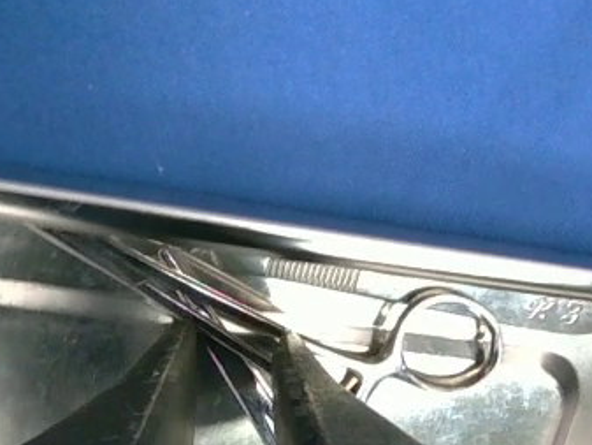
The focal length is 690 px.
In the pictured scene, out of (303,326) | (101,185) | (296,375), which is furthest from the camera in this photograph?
(303,326)

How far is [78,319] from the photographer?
145mm

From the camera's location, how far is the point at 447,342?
0.533ft

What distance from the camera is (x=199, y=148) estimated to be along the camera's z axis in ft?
0.459

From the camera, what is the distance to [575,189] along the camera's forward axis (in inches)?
6.26

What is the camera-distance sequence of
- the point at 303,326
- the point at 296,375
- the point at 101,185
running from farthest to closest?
1. the point at 303,326
2. the point at 101,185
3. the point at 296,375

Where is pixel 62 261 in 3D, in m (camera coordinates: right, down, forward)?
(-0.049, 0.008, 0.141)

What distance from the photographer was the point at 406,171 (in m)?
0.150

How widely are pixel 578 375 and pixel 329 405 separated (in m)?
0.100

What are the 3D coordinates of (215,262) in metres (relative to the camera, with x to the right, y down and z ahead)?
(-0.017, 0.009, 0.146)

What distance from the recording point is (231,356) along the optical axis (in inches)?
6.04

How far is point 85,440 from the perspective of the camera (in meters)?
0.081

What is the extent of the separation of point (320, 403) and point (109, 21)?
81mm

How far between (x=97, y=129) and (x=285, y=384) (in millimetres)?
64

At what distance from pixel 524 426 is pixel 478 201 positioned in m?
0.060

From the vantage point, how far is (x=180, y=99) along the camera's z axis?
0.448 ft

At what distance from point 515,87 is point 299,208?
52 mm

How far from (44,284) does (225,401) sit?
0.049m

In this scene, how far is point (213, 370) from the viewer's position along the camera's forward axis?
0.154 m

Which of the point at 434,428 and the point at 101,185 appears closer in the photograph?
the point at 101,185

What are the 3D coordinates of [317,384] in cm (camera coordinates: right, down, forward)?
(0.3, 2.5, 10.5)

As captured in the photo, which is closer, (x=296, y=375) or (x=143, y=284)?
(x=296, y=375)
